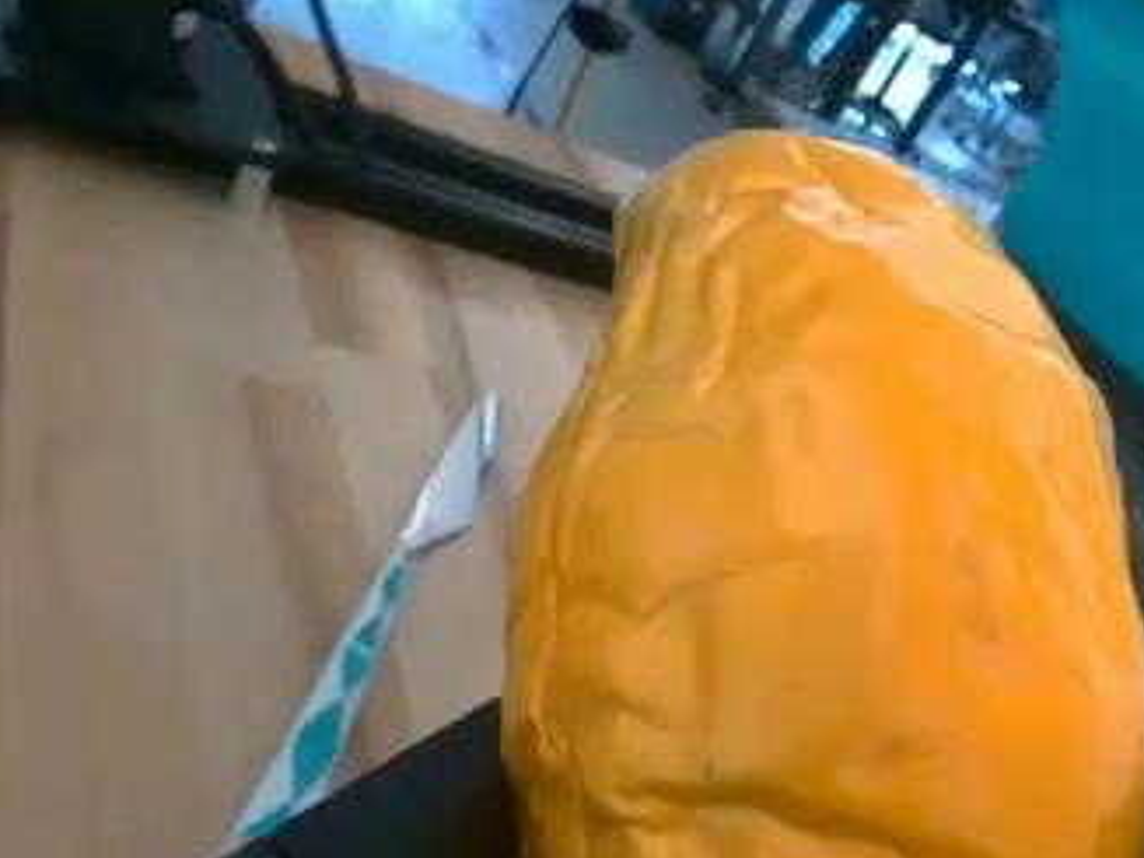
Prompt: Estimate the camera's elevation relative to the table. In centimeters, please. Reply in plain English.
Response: The lens's height over the table is 21.8 centimeters.

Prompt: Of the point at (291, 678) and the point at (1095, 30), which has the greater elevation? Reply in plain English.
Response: The one that's higher is the point at (1095, 30).

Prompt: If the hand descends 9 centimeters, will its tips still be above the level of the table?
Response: yes

